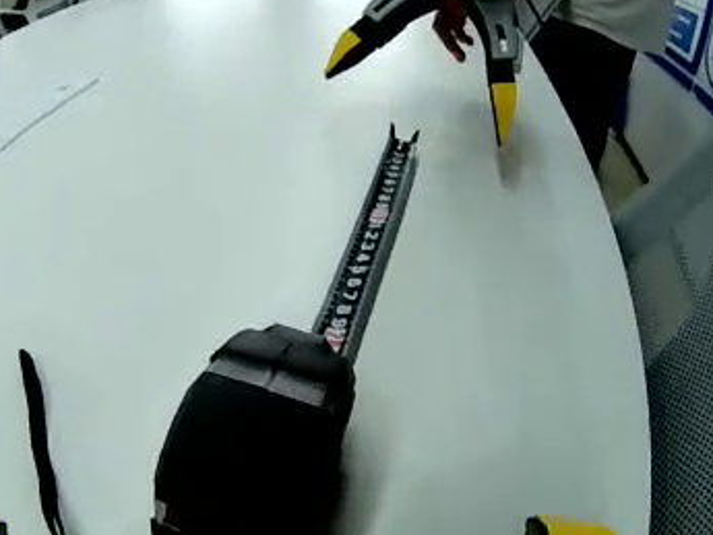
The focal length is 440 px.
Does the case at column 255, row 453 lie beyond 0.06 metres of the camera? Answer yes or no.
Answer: yes
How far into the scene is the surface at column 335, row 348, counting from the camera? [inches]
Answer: 8.3 inches
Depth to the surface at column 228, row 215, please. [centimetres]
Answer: 28.0 centimetres
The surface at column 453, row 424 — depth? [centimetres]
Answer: 19.7 centimetres
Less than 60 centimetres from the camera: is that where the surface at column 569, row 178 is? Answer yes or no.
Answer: yes
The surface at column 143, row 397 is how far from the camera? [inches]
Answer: 7.2 inches
